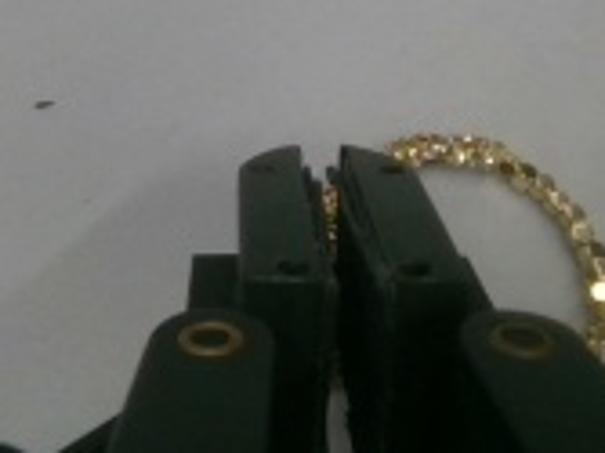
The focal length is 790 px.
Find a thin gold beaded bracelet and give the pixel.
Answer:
[559,215]

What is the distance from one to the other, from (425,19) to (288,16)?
0.02 metres

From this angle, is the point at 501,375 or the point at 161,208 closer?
the point at 501,375

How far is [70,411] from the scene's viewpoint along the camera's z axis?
10.2 centimetres

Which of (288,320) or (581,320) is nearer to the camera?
(288,320)

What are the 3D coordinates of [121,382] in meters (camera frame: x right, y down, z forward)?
(-0.024, 0.021, 0.104)

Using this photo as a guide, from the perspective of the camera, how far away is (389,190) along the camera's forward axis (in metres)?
0.09

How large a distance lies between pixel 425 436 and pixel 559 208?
0.05m

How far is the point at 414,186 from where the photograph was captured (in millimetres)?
90

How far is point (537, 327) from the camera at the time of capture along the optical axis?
76 millimetres

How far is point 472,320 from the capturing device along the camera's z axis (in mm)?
76

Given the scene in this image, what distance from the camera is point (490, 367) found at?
0.07 metres

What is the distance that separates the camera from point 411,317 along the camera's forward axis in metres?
0.08

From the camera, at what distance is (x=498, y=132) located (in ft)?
0.41

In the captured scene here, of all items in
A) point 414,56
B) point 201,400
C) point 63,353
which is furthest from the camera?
point 414,56

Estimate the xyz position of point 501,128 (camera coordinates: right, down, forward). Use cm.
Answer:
(3.1, -1.5, 12.4)

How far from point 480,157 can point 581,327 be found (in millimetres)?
28
